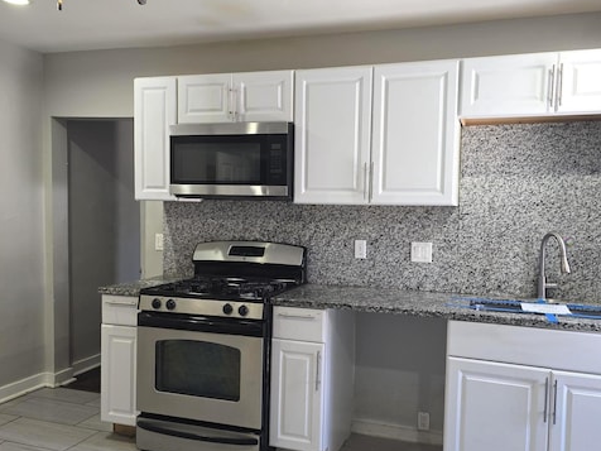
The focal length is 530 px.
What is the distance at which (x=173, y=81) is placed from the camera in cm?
327

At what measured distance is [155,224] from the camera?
3.83 m

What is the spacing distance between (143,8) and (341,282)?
1.97 meters

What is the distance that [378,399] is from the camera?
10.7ft

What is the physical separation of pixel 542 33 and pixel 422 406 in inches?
89.3

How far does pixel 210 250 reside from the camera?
3.50m

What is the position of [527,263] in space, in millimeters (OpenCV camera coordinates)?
(1286, 215, 2928)

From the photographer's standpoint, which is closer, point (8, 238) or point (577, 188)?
point (577, 188)

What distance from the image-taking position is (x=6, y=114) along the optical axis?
3.78m

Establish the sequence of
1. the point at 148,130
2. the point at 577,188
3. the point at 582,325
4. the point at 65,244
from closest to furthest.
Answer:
the point at 582,325 → the point at 577,188 → the point at 148,130 → the point at 65,244

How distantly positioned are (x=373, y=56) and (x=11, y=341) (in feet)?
10.5

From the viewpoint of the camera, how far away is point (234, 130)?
120 inches

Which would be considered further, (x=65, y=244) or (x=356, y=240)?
(x=65, y=244)

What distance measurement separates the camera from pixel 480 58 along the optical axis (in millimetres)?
2657

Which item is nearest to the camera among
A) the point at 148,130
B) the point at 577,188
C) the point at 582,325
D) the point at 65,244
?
the point at 582,325

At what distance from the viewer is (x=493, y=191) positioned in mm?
2981

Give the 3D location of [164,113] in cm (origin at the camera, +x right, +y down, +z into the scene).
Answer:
(-84, -69, 329)

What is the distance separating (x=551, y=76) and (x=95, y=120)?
3.18 meters

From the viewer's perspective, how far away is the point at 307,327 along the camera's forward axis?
272cm

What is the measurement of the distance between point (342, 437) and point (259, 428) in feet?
2.00

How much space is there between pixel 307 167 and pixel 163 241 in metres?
1.33

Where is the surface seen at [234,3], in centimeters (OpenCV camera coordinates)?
(-35, -120, 287)

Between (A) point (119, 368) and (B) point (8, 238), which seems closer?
(A) point (119, 368)
